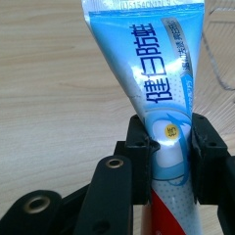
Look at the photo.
<question>From where this photo was taken, how far away is the tube at 164,88? (Unit: centimetres) No need to be exact. Spell it out.</question>
<answer>Nine centimetres</answer>
<question>From where this photo was taken, how far away is point 29,19? (Unit: centimetres) No need to be exact. Spell it out.</question>
<answer>Thirty centimetres</answer>
<question>From where this photo was taken, how far away is point 205,64? (Unit: centimetres) No need to be exact. Spell it out.</question>
<answer>Fifteen centimetres</answer>
<question>From where this photo was taken, how far away is point 46,206? (Unit: centimetres) No need to be exact. Spell it out.</question>
<answer>Six centimetres</answer>
<question>From where this photo was taken, how far away is point 112,129? (Unit: centimetres) No need to be exact. Spell it out.</question>
<answer>Twenty-four centimetres</answer>
<question>From where this photo was taken, how far away is point 188,155? (Unit: centimetres) No need to be exact. Spell it out.</question>
<answer>Nine centimetres</answer>
